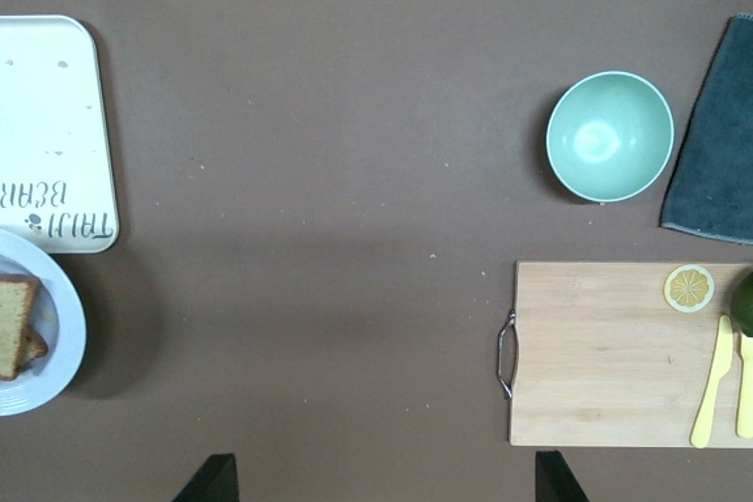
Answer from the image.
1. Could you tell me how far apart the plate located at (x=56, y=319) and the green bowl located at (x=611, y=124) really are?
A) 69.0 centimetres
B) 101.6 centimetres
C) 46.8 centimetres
A) 69.0 centimetres
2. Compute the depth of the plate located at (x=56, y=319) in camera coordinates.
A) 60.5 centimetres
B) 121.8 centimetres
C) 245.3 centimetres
A) 60.5 centimetres
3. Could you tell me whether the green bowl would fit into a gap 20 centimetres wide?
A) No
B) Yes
B) Yes
